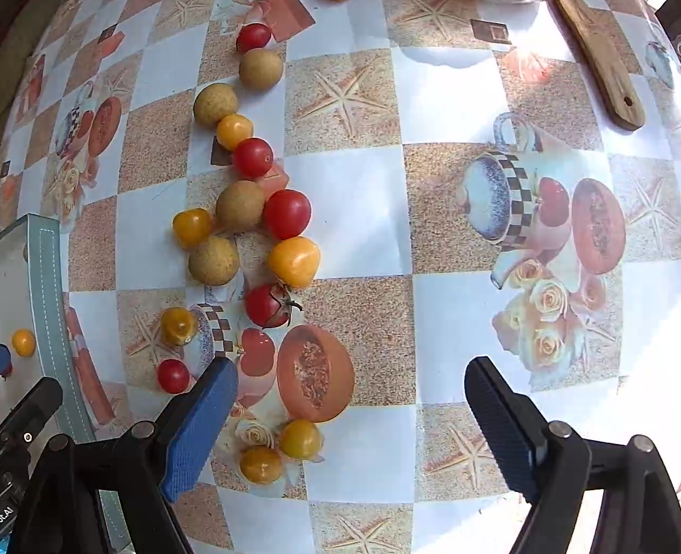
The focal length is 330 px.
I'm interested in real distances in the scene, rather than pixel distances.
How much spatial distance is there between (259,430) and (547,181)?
8.08 inches

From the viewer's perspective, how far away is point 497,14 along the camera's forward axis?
0.471 ft

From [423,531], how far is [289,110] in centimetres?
25.5

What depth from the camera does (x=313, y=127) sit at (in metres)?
0.162

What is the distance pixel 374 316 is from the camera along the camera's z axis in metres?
0.157

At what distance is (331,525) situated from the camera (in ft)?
0.524

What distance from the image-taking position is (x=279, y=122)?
165 mm

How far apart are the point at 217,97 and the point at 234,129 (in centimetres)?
2.2

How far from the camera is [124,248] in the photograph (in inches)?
7.17

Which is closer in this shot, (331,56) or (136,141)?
(331,56)

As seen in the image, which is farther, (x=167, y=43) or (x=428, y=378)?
(x=167, y=43)

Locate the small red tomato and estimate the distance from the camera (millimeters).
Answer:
(173,375), 160 millimeters

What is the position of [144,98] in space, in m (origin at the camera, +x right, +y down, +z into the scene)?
(-0.143, -0.128, 0.182)

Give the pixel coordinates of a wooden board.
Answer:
(600,63)

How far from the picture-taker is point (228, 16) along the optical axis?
0.172 meters

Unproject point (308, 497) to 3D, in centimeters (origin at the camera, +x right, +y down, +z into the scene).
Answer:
(-2.0, 12.9, 16.2)

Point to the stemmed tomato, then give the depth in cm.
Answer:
(267, 304), 14.7 cm

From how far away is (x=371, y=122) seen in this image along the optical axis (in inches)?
6.22

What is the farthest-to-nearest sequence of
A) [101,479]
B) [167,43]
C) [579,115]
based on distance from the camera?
[167,43], [579,115], [101,479]

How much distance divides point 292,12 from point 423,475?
291mm
